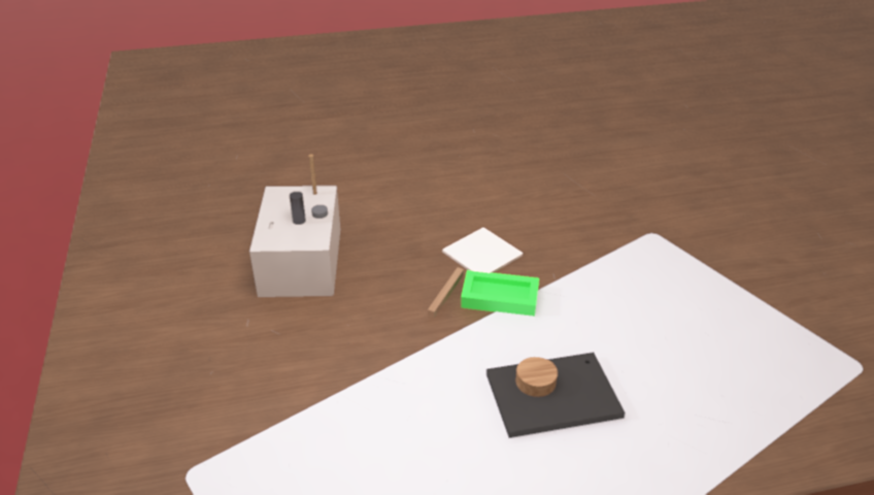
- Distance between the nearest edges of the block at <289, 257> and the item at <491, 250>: 13.0 cm
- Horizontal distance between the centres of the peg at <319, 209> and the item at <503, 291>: 22.4 cm
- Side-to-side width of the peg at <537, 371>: 4.0 cm
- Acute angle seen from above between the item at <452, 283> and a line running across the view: 65 deg
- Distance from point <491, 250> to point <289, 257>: 25.4 cm
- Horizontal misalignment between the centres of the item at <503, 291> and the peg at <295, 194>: 24.1 cm
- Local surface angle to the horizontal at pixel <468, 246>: 0 deg
